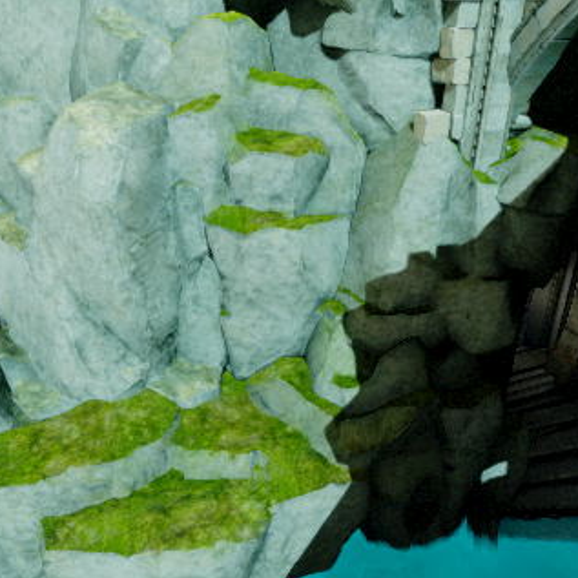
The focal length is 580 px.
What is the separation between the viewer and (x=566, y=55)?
9206 millimetres

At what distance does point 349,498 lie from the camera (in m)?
10.4

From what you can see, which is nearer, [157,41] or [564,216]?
[564,216]

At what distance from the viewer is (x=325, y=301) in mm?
11169

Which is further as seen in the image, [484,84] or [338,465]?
[338,465]

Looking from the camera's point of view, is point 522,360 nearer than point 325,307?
No

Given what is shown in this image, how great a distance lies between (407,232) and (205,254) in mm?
3821

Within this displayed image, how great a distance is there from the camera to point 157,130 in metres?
10.2

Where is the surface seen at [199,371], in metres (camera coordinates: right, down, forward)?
(-1.74, 1.62, 11.60)

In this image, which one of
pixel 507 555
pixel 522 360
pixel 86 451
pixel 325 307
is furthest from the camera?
pixel 522 360

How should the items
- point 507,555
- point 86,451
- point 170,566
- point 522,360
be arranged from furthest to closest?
1. point 522,360
2. point 507,555
3. point 86,451
4. point 170,566

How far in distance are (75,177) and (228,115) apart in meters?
3.03

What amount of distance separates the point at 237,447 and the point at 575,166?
7.30 meters

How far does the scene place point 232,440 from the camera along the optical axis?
1051cm

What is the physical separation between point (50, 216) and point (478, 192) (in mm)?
7152

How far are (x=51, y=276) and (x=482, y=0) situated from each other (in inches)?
329

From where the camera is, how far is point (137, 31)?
11.0 metres

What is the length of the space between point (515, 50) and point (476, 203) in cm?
244

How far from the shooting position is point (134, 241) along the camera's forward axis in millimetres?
9965

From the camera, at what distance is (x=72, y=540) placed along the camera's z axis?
9.24m

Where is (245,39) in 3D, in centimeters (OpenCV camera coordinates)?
(-78, -458, 1073)

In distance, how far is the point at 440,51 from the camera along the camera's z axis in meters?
9.26

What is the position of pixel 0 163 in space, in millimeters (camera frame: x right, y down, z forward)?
(-6317, -2777, 13092)
